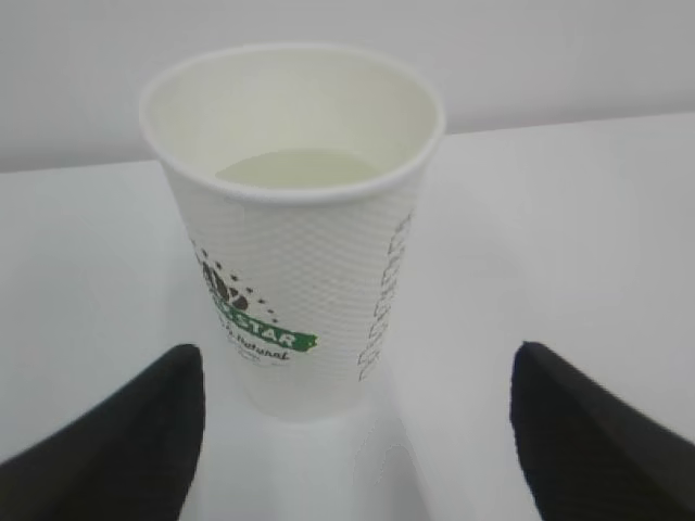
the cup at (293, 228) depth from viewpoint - 12.5 centimetres
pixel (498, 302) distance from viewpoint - 25.2 centimetres
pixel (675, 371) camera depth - 22.2 centimetres
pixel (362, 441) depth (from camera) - 19.9 centimetres
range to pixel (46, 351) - 23.1 centimetres
